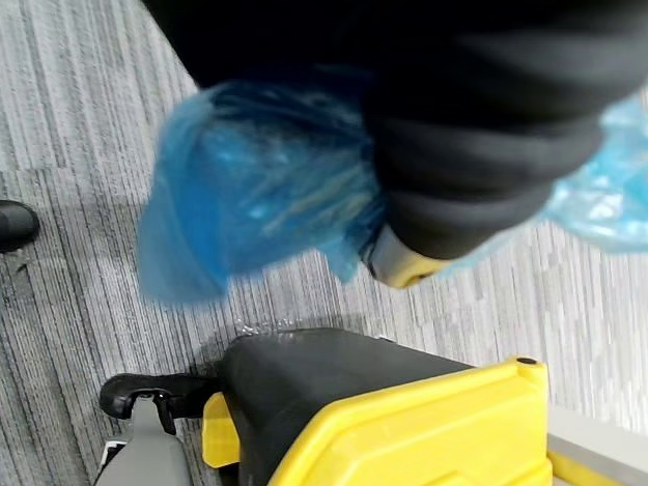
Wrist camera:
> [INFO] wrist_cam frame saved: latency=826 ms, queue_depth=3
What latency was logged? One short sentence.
The logged latency was 826 ms.
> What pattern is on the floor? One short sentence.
The floor has thin, streaky gray stripes.
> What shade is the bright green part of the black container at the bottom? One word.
Yellow
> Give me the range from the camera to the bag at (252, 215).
The depth of the bag at (252, 215) is 97 millimetres.
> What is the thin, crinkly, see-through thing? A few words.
A blue plastic bag
